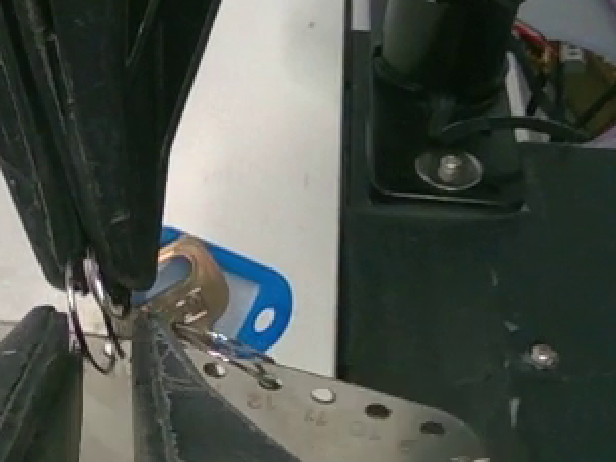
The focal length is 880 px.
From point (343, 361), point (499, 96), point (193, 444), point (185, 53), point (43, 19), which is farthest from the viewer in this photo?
point (499, 96)

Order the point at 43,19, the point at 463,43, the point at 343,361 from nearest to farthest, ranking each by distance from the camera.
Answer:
the point at 43,19 < the point at 343,361 < the point at 463,43

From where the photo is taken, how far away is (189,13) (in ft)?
0.530

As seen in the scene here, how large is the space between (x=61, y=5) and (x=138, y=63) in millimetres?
17

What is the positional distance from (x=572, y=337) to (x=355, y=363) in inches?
3.49

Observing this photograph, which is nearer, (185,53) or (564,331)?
(185,53)

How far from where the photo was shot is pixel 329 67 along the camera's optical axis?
500mm

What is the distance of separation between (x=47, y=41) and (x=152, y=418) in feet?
0.221

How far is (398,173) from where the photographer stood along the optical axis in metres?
0.431

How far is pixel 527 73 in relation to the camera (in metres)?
0.506

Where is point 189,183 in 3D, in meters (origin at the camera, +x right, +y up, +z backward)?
(-0.058, 0.023, -0.426)

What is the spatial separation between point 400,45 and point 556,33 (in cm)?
12.8

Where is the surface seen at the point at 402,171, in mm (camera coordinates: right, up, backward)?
(42, 28, -433)

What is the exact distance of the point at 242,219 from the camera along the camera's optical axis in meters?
0.412

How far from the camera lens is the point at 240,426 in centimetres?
9.3

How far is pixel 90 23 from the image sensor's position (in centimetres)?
13.0

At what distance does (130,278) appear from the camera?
15.1 centimetres

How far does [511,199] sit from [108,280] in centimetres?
30.3

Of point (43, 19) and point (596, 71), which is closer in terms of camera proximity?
point (43, 19)

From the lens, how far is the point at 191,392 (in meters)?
0.102

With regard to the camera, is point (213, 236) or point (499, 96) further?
point (499, 96)

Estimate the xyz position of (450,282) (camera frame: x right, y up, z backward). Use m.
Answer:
(0.059, -0.022, -0.395)
